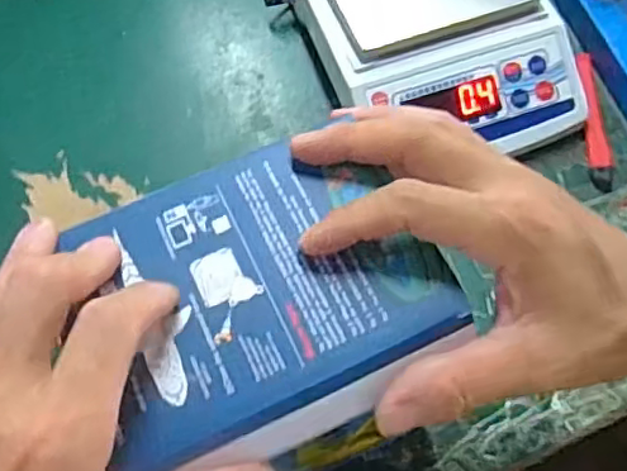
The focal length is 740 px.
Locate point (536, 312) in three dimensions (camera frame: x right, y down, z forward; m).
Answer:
(0.085, 0.029, 0.283)

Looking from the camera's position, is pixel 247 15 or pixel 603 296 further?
pixel 247 15

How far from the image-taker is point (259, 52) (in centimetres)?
61.2

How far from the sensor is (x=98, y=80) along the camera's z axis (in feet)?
1.998

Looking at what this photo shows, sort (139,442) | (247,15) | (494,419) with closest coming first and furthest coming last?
(139,442)
(494,419)
(247,15)

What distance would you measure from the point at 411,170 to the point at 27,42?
0.457 meters

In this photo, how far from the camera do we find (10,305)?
0.248 meters

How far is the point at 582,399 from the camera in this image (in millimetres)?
478

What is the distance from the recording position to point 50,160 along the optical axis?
22.57 inches

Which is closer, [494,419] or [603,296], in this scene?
[603,296]

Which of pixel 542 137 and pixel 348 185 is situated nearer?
pixel 348 185

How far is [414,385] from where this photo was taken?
0.936ft

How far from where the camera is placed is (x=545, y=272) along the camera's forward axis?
28.1 cm

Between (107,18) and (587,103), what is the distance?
40.9 centimetres

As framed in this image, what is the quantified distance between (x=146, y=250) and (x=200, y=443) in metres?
0.083

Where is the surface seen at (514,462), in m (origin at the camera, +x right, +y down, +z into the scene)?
(0.124, 0.139, 0.463)

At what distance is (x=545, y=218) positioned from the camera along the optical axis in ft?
0.935

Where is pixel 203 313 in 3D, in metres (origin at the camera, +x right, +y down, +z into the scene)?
(-0.044, 0.031, 0.295)

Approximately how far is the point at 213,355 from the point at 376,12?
1.104 feet

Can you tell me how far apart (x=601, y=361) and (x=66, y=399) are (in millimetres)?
195

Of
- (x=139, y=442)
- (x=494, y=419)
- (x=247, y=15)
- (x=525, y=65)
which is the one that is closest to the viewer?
(x=139, y=442)

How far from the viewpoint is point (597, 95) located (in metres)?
0.579

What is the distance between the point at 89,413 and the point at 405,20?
0.393m
